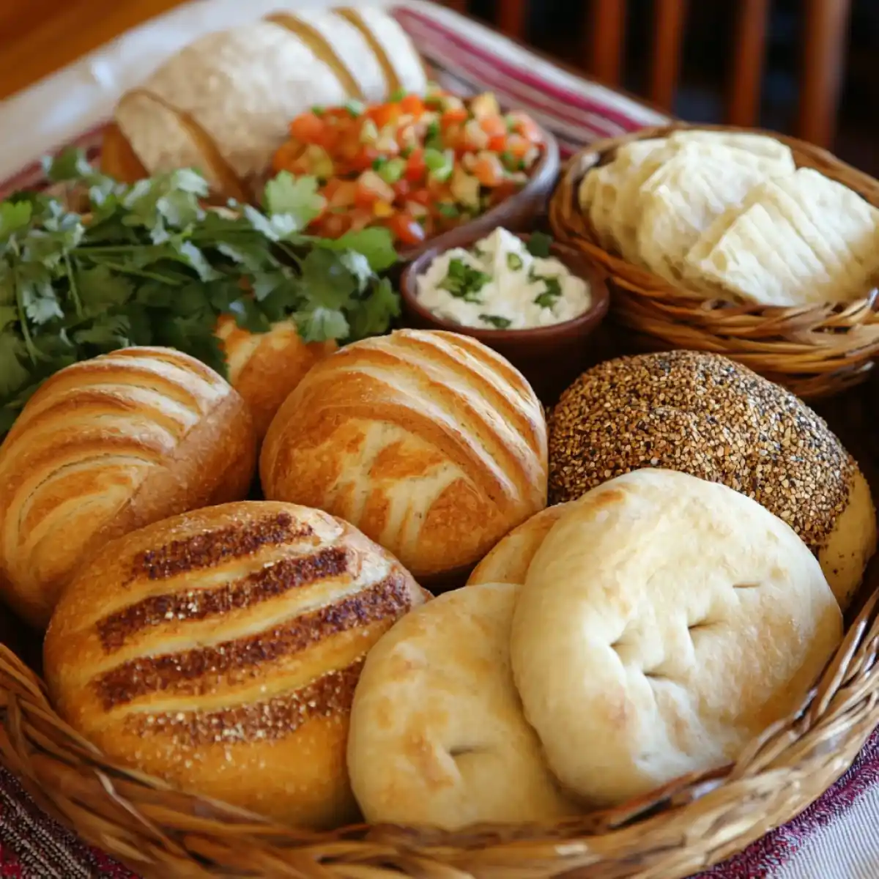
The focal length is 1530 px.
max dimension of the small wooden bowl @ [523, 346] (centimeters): 8.0
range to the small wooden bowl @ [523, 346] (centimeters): 61.2
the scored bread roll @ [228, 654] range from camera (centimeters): 46.2
